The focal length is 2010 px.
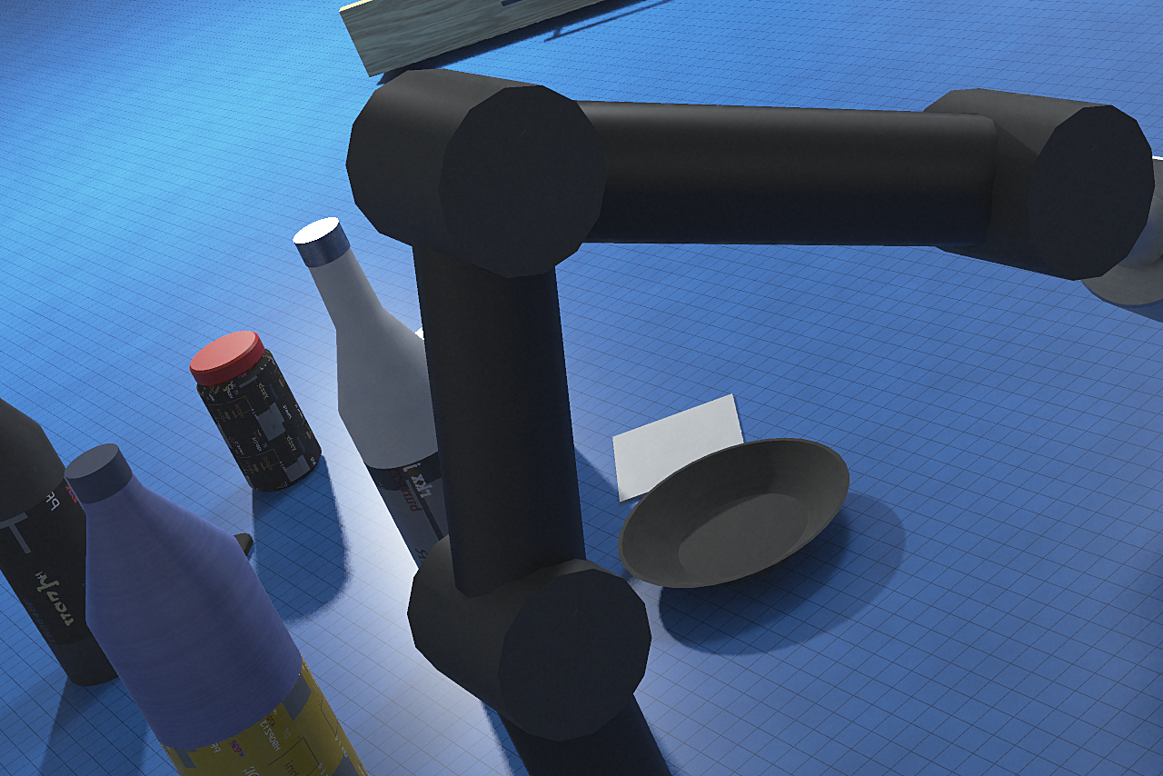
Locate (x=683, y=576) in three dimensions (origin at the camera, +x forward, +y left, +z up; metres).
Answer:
(1.290, -0.066, -0.121)

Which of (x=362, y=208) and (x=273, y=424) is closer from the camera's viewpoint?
(x=362, y=208)

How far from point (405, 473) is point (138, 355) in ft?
2.74

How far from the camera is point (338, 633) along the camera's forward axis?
1.41m

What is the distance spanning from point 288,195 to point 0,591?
719 millimetres

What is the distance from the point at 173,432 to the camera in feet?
5.96

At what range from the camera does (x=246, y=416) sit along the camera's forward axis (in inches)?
62.78

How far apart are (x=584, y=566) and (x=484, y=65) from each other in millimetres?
1558

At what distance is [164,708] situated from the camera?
104.1 cm

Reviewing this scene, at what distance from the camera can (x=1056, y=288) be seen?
4.714 feet

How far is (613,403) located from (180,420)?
48.8 cm

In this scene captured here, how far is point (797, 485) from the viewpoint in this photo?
4.363ft

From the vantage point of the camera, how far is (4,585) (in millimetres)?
1678

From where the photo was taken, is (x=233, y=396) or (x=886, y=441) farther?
(x=233, y=396)

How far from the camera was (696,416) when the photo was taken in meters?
1.47

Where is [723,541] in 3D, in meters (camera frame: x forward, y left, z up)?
(1.314, -0.093, -0.100)

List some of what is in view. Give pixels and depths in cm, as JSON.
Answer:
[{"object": "plate", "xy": [733, 513], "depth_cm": 133.7}, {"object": "jar", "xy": [255, 412], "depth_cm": 159.5}]
